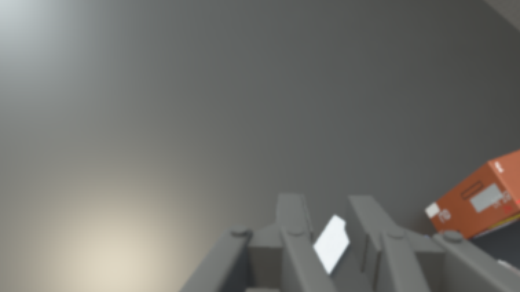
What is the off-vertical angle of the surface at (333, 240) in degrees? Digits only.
90
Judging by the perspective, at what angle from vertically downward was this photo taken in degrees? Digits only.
29
